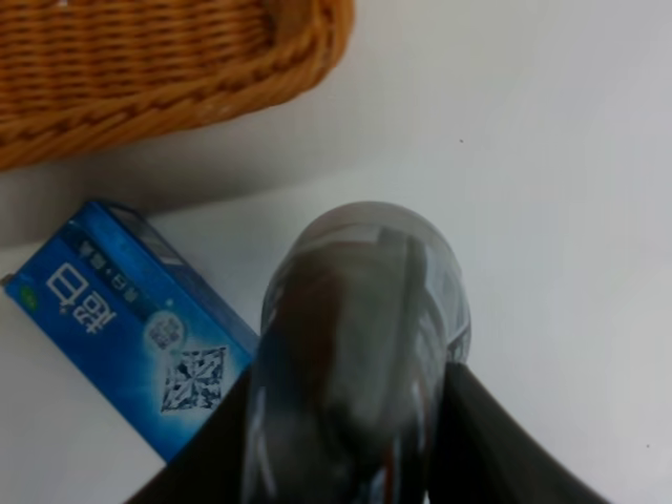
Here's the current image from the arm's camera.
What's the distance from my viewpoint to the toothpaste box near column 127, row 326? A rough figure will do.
The depth is 26 cm.
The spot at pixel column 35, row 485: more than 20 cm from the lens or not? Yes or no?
yes
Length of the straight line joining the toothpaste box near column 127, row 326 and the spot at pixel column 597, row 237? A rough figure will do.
The distance is about 21 cm.
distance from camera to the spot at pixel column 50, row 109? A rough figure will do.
It's roughly 30 cm from the lens.
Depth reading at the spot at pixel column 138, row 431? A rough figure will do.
26 cm.
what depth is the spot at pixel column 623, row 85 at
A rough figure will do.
About 29 cm.
